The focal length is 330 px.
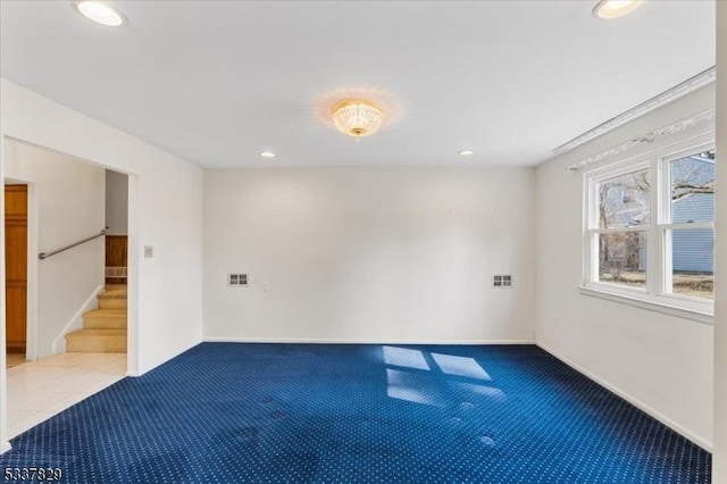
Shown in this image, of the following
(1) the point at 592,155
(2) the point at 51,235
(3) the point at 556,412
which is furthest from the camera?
(2) the point at 51,235

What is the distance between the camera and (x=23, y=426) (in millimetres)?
2410

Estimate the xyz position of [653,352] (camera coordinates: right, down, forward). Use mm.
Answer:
(2259, 862, 2580)

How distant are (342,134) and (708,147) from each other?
2.72 m

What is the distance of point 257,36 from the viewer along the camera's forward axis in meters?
1.69

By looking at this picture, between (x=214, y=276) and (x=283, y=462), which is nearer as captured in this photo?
(x=283, y=462)

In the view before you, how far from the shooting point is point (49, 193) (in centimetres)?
399

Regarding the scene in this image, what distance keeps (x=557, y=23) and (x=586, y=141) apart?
2.08 m

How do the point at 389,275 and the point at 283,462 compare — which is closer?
the point at 283,462

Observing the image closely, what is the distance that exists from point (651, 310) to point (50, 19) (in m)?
4.21

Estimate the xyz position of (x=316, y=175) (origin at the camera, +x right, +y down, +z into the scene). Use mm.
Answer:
(-647, -912, 4551)

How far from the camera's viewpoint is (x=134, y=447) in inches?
87.4

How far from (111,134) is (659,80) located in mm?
4300

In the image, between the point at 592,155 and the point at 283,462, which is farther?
the point at 592,155

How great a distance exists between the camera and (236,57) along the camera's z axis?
1.87m

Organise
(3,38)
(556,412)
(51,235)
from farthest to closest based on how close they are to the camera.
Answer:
1. (51,235)
2. (556,412)
3. (3,38)

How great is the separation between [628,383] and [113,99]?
4721mm

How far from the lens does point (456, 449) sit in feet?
7.20

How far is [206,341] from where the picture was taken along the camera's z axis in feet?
15.0

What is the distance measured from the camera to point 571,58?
1.89 meters

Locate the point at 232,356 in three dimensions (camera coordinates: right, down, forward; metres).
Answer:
(-1.59, 1.38, 4.01)

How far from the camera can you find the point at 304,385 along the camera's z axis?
10.4 ft

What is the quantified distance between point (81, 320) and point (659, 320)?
20.5 ft
